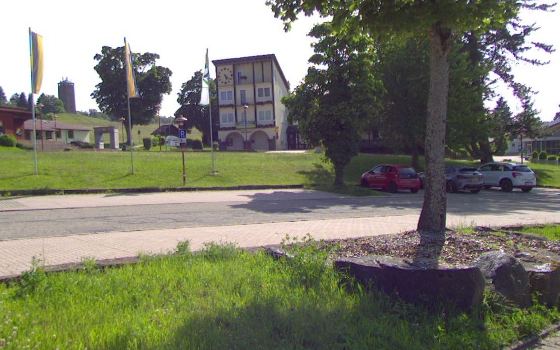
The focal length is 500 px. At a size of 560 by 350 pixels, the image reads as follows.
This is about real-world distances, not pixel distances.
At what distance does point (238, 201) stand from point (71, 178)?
31.1 ft

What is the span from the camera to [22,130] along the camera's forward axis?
7235 cm

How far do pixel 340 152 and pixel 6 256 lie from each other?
21.3m

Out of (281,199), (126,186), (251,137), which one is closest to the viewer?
(281,199)

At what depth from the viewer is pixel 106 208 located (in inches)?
655

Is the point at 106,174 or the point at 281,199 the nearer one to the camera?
the point at 281,199

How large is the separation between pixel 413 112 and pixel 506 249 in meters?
28.6

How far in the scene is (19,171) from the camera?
77.1ft

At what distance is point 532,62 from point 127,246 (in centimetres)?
4087

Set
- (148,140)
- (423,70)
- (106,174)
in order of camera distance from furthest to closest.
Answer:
(148,140)
(423,70)
(106,174)

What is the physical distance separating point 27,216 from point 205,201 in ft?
24.5

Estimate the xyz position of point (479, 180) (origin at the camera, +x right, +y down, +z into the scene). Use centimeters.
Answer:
(1052, 25, 2811)

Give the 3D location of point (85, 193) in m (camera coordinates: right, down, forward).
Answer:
(-8.81, 0.78, 22.09)

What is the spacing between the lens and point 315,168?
109 feet

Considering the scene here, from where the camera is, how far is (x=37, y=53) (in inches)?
950

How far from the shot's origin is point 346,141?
2733 cm

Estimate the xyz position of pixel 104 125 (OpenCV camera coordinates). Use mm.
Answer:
(-25351, -6906, 70326)

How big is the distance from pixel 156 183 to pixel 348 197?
9.83m

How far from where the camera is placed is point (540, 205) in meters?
21.9

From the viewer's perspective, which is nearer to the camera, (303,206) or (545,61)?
(303,206)

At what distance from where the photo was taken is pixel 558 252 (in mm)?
6194

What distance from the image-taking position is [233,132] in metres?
68.1

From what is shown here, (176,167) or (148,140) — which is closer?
(176,167)
